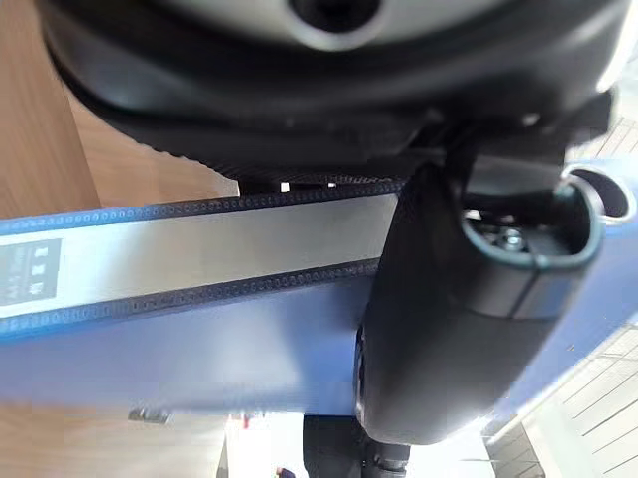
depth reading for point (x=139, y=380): 90 mm
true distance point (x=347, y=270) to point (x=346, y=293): 7 mm
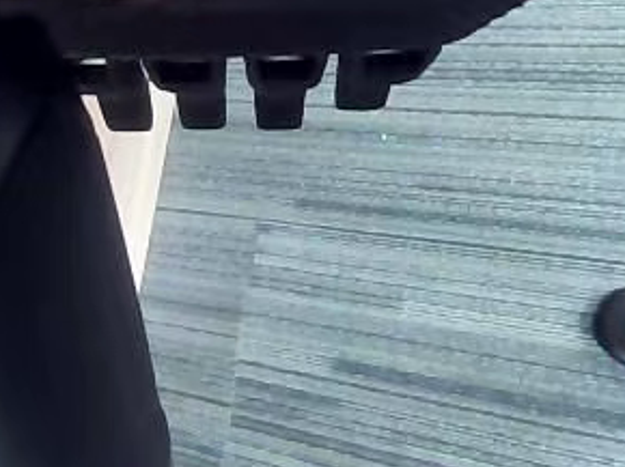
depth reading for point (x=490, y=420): 589 mm
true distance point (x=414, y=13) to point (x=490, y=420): 567 mm
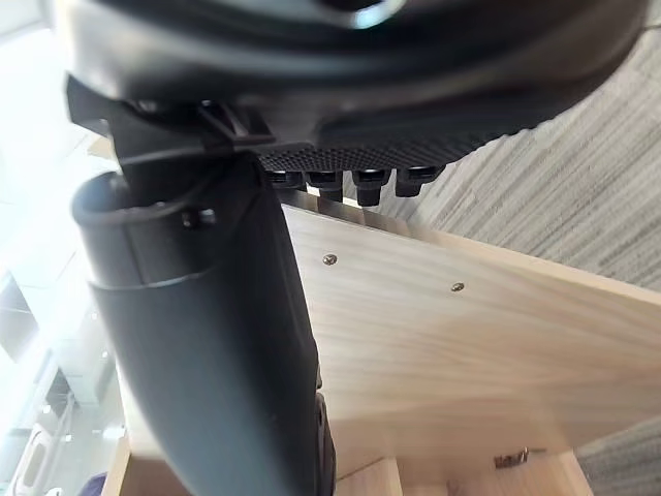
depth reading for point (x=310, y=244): 166 mm
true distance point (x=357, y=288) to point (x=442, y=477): 671 mm
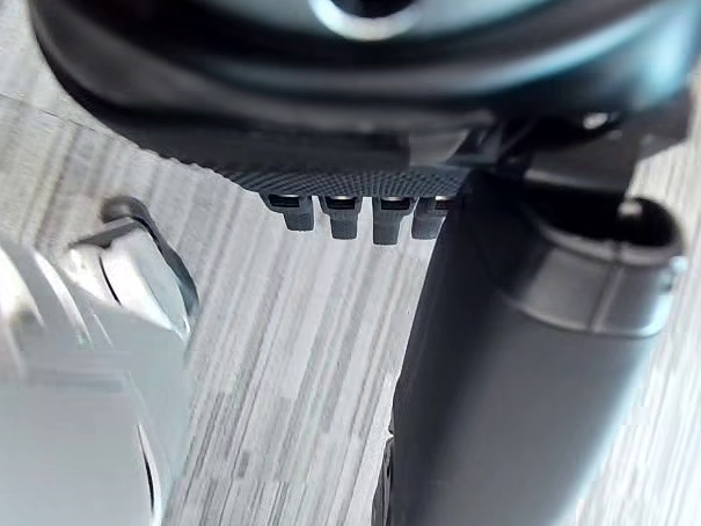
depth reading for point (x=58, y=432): 170 mm
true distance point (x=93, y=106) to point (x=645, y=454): 1594 mm
